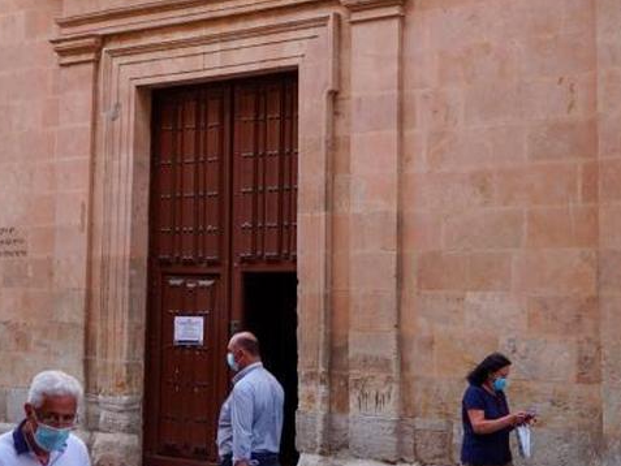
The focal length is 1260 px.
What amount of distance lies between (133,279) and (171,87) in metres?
2.13

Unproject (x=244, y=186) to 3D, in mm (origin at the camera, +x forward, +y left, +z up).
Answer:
(13042, 694, 481)

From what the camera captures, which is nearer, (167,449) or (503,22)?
(503,22)

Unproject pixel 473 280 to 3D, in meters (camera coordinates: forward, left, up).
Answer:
(11.06, -1.40, -0.41)

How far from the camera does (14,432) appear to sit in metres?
4.71

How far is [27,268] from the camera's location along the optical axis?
14.3 m

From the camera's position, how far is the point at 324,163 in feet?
39.2

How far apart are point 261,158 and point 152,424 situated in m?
3.10

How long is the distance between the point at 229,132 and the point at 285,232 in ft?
4.51

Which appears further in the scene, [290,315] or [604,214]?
[290,315]

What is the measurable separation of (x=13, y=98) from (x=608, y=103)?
24.1 ft

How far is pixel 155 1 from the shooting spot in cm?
1333

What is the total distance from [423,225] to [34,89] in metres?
5.48

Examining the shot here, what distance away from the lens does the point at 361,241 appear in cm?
1167

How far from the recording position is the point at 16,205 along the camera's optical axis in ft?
47.5

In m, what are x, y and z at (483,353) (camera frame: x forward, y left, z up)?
(10.93, -1.46, -1.02)

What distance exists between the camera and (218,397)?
42.5 ft

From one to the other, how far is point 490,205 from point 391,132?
1.19 meters

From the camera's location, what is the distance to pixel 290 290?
1304 centimetres

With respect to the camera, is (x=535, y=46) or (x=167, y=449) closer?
(x=535, y=46)

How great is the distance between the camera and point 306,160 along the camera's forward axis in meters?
12.1
